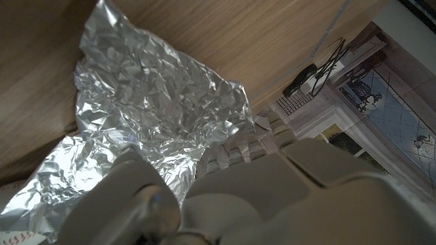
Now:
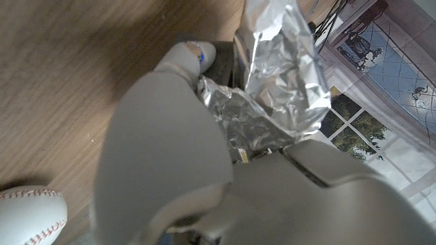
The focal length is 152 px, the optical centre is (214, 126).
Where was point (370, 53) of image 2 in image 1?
[371, 97]
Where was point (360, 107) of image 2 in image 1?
[360, 148]
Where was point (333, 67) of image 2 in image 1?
[335, 105]
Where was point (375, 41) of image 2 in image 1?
[375, 86]
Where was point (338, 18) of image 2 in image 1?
[340, 62]
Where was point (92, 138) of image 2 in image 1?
hidden
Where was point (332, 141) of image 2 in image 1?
hidden
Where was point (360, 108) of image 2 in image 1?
[360, 148]
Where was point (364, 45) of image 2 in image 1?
[365, 89]
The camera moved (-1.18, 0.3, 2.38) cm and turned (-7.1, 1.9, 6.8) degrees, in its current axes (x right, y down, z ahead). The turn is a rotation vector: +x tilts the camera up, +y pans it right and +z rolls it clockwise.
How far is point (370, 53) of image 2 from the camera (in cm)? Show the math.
Match in image 1: (371, 97)
Lens distortion: small, but non-square pixels can throw off triangulation
Estimated depth: about 57.6 cm
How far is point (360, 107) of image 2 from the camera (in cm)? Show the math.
Match in image 1: (360, 148)
Lens distortion: small
Without the rotation = (360, 148) rotated by (7.1, -1.9, -6.8) degrees = (351, 112)
Disparity in x = 351 - 360 = -9 px, too small to triangulate
Estimated depth: about 56.8 cm
